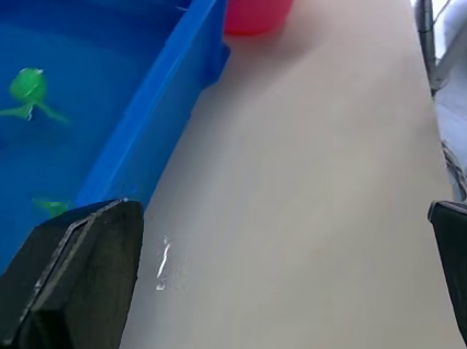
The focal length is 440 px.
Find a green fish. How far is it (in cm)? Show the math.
Location: (28, 88)
Edges: (30, 119), (32, 68)
Apparent size = sqrt((32 - 30)^2 + (119 - 68)^2) = 51 px
Real size ≈ 2.5 cm
Depth = focal length * real size / apparent size = 440 * 2.5 / 51 = 21.6 cm
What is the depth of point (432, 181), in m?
0.261
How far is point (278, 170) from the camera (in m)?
0.248
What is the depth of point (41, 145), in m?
0.215
